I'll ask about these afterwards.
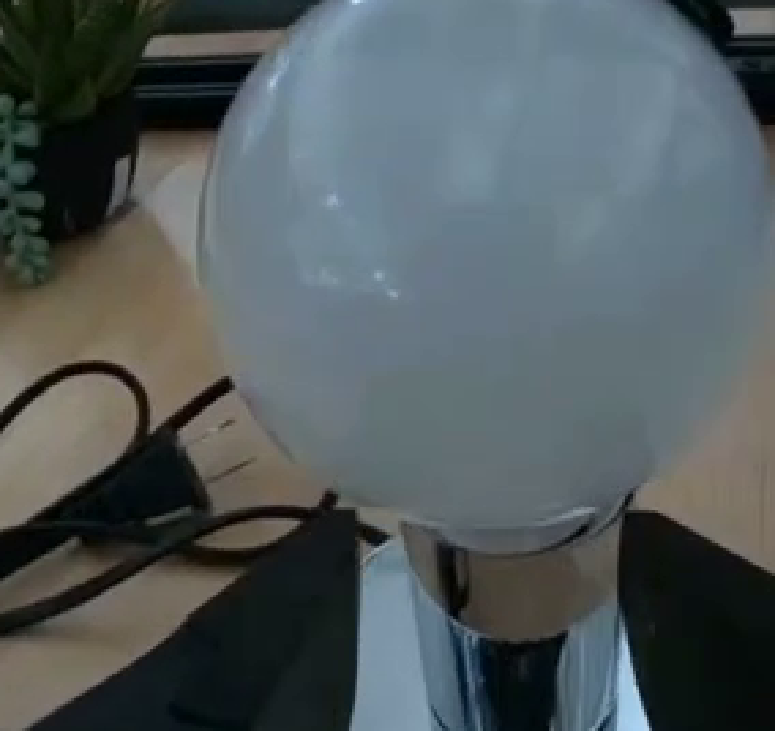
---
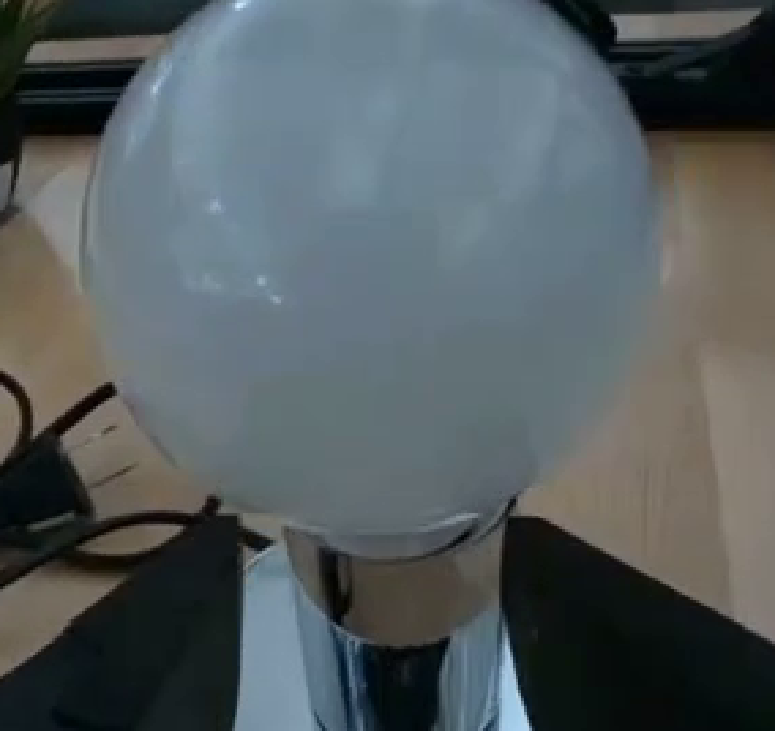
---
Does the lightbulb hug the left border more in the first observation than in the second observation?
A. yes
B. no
B.
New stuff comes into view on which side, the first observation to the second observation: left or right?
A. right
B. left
A.
